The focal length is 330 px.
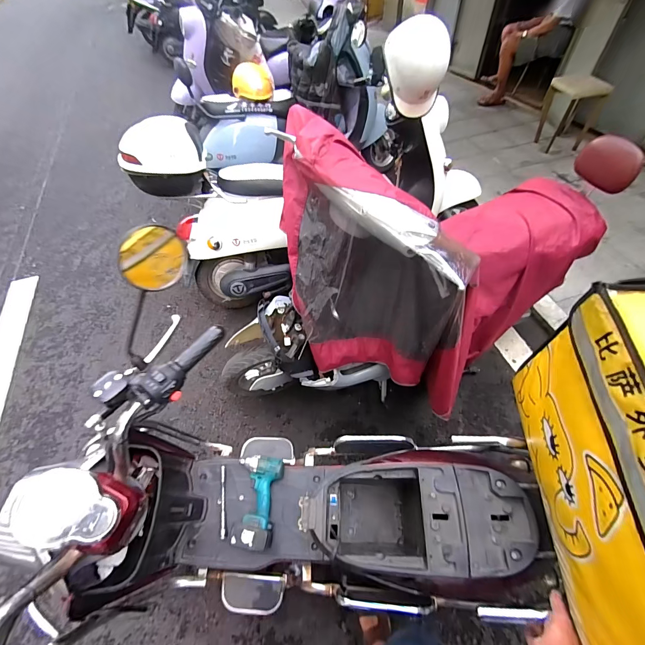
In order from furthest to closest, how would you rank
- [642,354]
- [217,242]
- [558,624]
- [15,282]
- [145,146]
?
[15,282] → [217,242] → [145,146] → [558,624] → [642,354]

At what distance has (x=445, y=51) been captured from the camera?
1032 mm

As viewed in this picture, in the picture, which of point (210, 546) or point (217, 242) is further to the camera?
point (217, 242)

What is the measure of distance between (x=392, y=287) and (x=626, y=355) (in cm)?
59.3

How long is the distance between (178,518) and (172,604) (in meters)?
0.426

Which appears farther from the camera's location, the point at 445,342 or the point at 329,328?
the point at 329,328

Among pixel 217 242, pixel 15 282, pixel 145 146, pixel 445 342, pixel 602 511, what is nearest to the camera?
pixel 602 511

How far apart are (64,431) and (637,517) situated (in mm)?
1913

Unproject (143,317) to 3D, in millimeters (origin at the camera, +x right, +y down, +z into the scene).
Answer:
(-1012, -27, 1865)

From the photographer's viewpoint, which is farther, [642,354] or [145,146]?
[145,146]

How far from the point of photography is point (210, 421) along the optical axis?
1.489 m

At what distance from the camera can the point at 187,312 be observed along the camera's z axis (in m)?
1.927

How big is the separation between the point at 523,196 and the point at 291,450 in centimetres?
121.1

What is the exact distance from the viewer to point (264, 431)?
1.456 metres

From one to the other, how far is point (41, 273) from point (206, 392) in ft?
4.704

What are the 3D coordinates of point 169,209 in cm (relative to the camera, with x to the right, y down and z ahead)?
(-112.7, -83.8, 243.0)

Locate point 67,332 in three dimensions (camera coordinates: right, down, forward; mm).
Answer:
(-1366, 52, 1760)

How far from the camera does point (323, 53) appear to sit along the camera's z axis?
185.5 cm

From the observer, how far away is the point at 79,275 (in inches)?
79.42

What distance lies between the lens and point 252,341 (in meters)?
1.303

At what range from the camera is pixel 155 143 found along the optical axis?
1237mm

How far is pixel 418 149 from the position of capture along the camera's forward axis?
1.480 metres

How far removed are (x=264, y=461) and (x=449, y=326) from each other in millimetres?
682
